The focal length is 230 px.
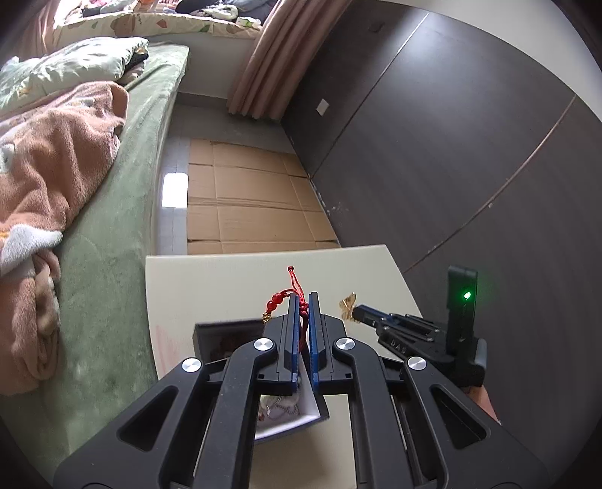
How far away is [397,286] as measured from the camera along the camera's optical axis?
41.6cm

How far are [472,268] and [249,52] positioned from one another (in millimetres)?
1607

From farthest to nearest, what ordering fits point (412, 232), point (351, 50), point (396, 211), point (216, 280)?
point (351, 50) → point (396, 211) → point (412, 232) → point (216, 280)

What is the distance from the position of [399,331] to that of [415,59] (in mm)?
1056

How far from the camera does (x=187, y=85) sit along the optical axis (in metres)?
1.149

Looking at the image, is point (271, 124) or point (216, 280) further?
point (271, 124)

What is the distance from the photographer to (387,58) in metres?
0.786

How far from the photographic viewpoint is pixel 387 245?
888 millimetres

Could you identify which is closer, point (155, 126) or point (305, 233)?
point (155, 126)

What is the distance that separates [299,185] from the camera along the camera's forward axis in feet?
4.112

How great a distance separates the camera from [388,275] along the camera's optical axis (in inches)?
16.65

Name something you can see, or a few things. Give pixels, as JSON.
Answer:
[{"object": "red beaded bracelet", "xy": [280, 297]}]

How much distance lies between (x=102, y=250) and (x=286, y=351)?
0.899 feet

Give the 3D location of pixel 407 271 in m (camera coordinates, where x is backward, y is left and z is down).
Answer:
(-0.807, -0.402, 0.114)

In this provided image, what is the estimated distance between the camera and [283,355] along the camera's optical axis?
7.6 cm

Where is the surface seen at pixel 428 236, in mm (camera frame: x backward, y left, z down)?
(-731, -450, -19)

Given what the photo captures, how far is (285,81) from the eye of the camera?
128.9 cm

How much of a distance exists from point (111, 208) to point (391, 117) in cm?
99.9
